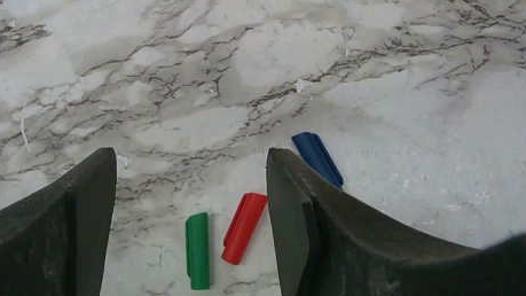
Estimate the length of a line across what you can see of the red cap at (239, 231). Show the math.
Actual size ≈ 4.0 cm
Edges: (227, 261), (257, 194)
Size in the image = sqrt((257 - 227)^2 + (261 - 194)^2) = 73 px
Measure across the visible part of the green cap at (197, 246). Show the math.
Actual size ≈ 4.0 cm
Edges: (196, 215), (199, 289)
Size in the image = sqrt((199 - 196)^2 + (289 - 215)^2) = 74 px
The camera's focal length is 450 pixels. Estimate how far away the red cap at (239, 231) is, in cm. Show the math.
Distance = focal length * actual size / size in the image = 450 * 4.0 / 73 = 24.7 cm
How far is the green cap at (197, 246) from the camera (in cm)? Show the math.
Distance = focal length * actual size / size in the image = 450 * 4.0 / 74 = 24.3 cm
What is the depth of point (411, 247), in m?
0.068
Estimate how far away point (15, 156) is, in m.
0.312
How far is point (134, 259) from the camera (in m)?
0.272
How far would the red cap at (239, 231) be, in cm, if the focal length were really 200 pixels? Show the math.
Distance = focal length * actual size / size in the image = 200 * 4.0 / 73 = 11.0 cm
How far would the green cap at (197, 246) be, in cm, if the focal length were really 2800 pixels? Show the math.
Distance = focal length * actual size / size in the image = 2800 * 4.0 / 74 = 151.4 cm
